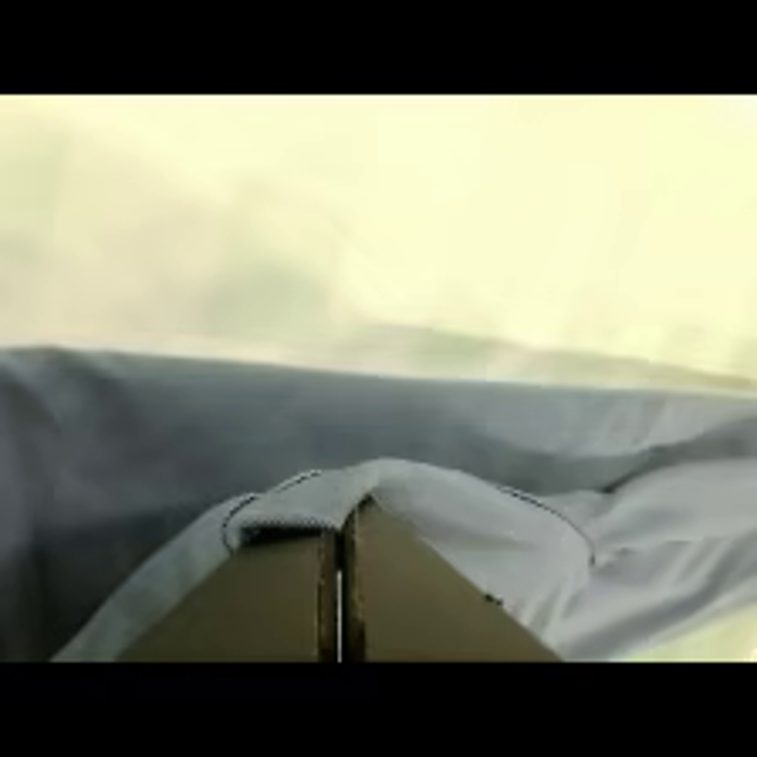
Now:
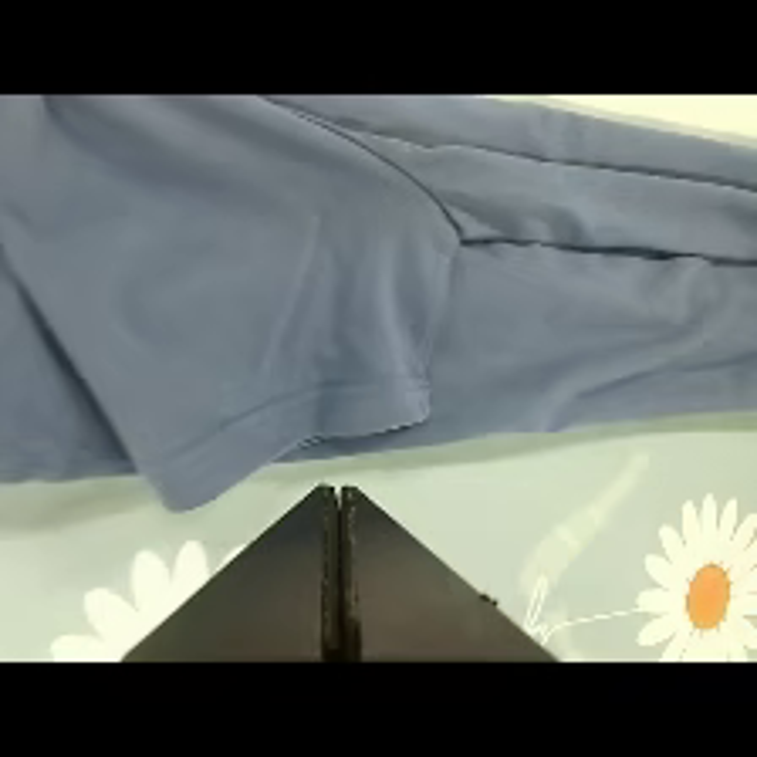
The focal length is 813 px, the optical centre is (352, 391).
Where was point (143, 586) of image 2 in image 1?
out of view
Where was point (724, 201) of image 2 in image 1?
out of view
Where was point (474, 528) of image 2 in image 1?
out of view
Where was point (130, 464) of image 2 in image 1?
out of view
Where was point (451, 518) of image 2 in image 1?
out of view
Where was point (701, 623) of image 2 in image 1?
out of view
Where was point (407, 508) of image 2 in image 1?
out of view
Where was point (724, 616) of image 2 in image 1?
out of view
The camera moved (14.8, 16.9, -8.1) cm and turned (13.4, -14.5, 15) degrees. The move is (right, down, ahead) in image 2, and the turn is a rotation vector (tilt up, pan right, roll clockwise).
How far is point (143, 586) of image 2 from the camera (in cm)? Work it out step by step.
In image 1: out of view, so can't triangulate
Depth by eye ≈ 31.6 cm
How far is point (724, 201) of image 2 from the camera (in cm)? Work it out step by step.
In image 1: out of view, so can't triangulate
Depth by eye ≈ 47.0 cm
